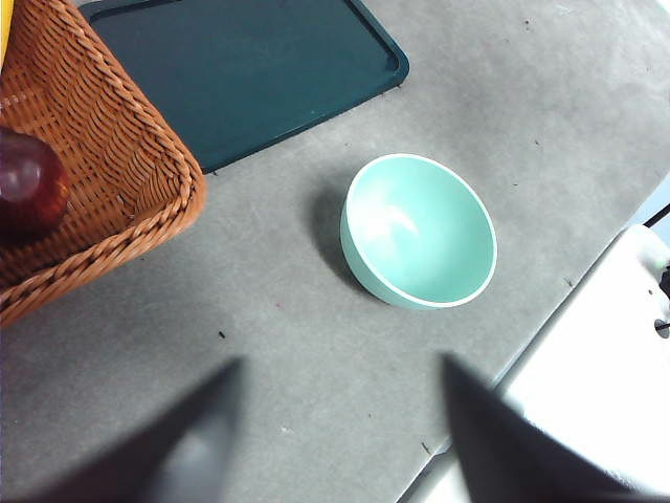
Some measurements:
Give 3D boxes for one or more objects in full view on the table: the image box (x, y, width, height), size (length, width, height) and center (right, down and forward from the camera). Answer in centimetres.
1. mint green bowl: [340, 154, 157, 155], [11.9, 11.2, 5.2], [5.6, -0.9, 36.3] cm

